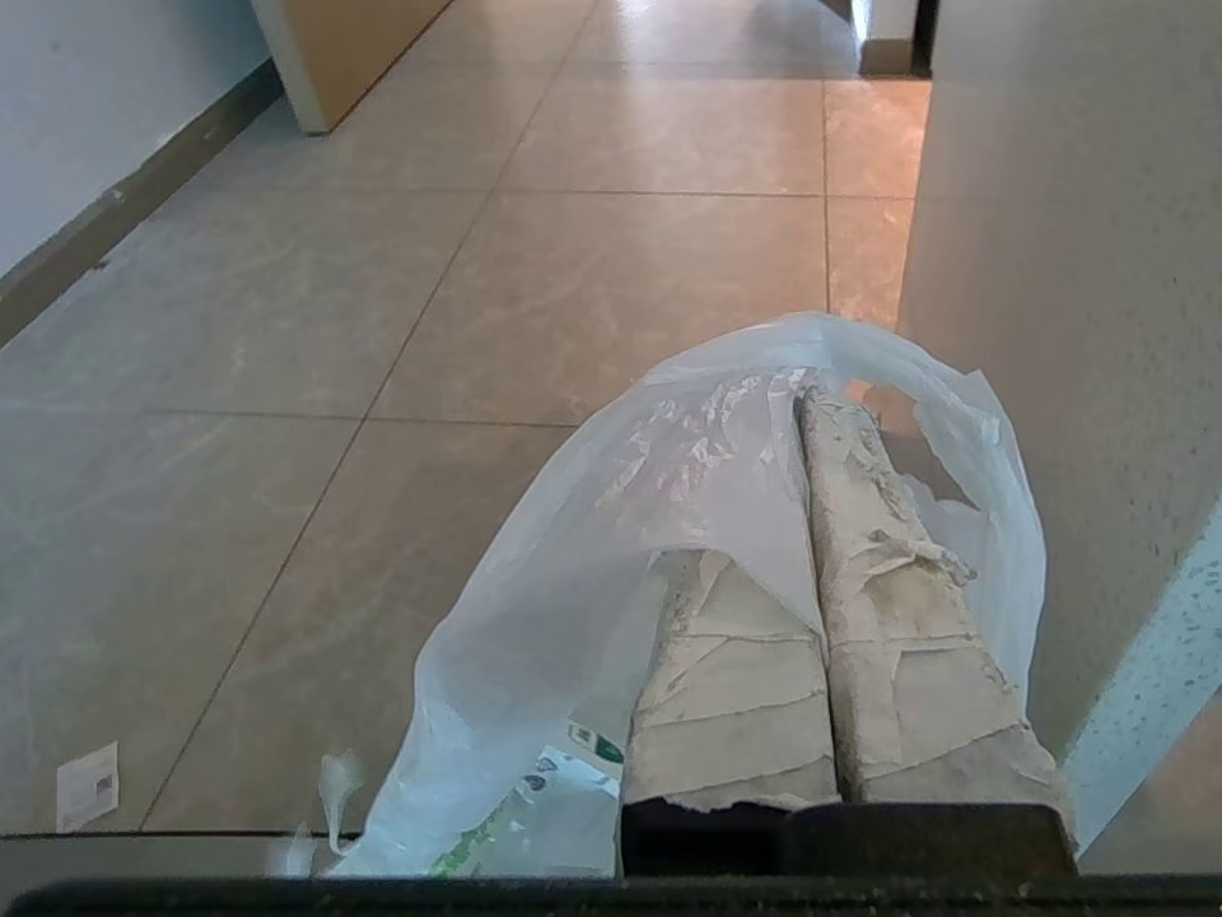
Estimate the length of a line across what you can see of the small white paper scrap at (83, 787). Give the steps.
Actual size ≈ 5.8 cm
Opposite edges: (55, 787), (119, 787)
Size in the image = 119 − 55 = 64 px
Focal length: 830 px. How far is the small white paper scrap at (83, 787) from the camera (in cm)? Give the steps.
Depth = focal length × actual size / size in the image = 830 × 5.8 / 64 = 75.2 cm
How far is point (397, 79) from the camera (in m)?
1.880
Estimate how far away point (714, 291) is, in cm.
126.2
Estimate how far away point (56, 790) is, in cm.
74.1
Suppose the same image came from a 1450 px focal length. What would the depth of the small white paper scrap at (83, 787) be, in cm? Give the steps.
Depth = focal length × actual size / size in the image = 1450 × 5.8 / 64 = 131.4 cm
